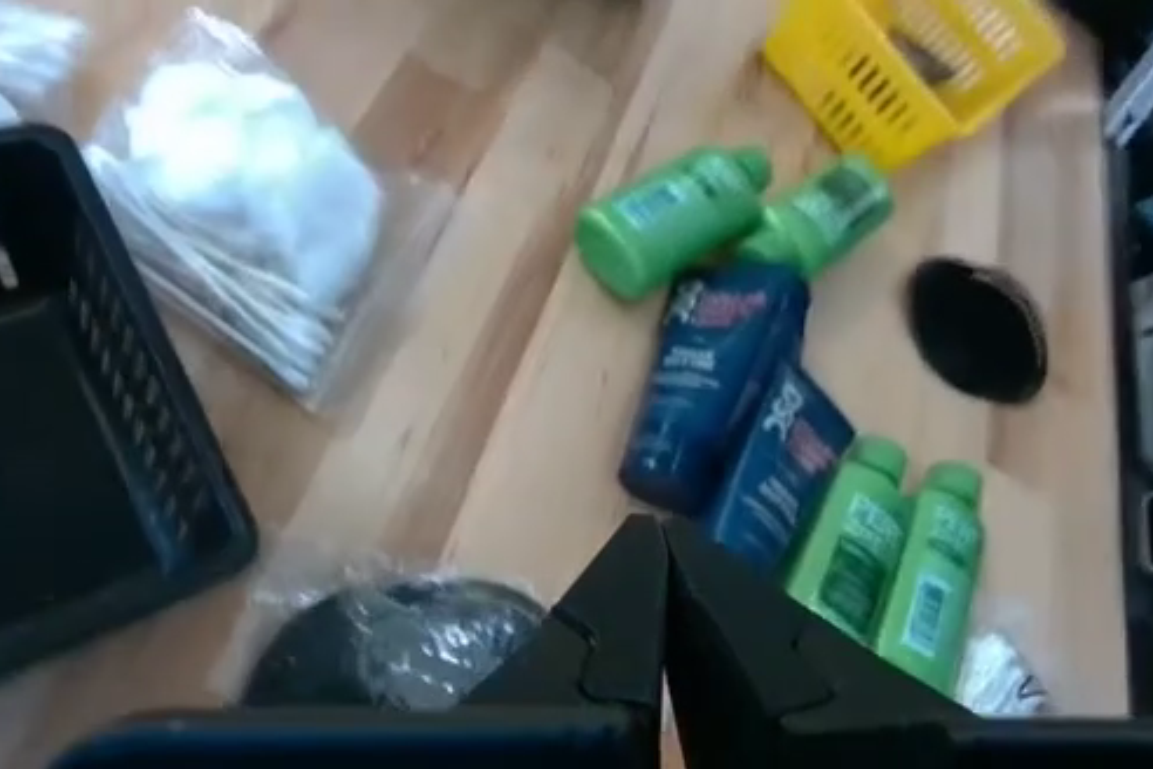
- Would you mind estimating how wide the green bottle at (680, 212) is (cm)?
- 3.7 centimeters
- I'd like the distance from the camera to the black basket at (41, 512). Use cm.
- 18.8 centimeters
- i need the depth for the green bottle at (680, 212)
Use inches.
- 11.2 inches
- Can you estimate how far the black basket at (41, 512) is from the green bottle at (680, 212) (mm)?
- 222 millimeters
